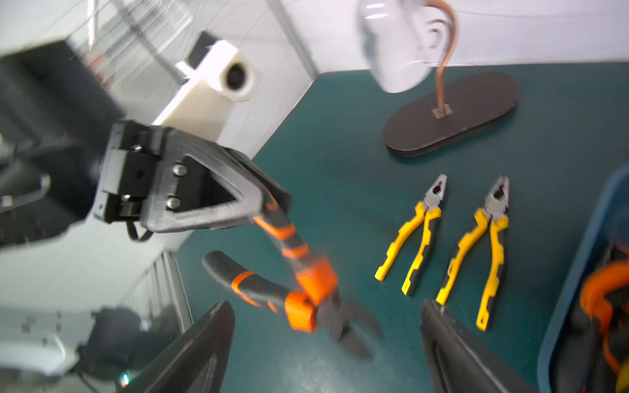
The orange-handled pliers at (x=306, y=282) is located 2.9 cm from the end effector's fingertips.
